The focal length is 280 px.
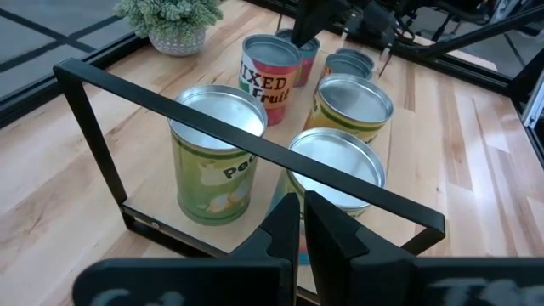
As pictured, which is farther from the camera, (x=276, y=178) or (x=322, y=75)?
(x=322, y=75)

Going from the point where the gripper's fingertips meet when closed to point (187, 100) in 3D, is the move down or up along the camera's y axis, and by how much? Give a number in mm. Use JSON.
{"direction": "up", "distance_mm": 59}

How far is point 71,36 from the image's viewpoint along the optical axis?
1.970 metres

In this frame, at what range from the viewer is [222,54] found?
513 mm

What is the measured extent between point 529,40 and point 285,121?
174.83 inches

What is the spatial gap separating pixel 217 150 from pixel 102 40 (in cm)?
237.0

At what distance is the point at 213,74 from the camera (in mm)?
467

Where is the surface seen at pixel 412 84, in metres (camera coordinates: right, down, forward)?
(0.296, -0.153, 0.587)

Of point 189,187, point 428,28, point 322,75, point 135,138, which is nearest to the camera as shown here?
point 189,187

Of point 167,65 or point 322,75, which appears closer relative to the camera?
point 322,75

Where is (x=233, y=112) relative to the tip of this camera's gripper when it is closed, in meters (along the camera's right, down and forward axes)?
(-0.041, -0.051, 0.096)

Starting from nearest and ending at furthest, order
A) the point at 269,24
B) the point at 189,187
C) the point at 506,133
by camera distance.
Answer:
the point at 189,187, the point at 506,133, the point at 269,24

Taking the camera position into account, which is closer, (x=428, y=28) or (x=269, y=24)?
(x=269, y=24)

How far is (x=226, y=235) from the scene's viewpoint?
241 mm

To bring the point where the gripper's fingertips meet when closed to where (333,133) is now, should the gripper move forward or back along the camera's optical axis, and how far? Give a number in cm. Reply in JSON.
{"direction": "forward", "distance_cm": 9.8}

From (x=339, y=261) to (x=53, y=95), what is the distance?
440 mm

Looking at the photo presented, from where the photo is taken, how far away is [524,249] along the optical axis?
0.352 m

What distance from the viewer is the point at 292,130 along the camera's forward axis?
0.361 metres

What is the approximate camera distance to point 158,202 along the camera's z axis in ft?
0.811

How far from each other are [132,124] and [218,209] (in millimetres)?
209

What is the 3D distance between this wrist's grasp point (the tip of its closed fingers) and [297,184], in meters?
0.061

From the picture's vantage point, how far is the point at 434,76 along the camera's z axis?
0.638 meters

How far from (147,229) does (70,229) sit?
0.227 ft

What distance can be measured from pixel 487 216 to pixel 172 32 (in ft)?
1.725

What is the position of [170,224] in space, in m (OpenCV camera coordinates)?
(-0.090, 0.059, 0.237)

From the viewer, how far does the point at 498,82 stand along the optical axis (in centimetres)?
65.2

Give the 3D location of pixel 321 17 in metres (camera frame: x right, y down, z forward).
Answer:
(0.060, -0.177, 0.350)
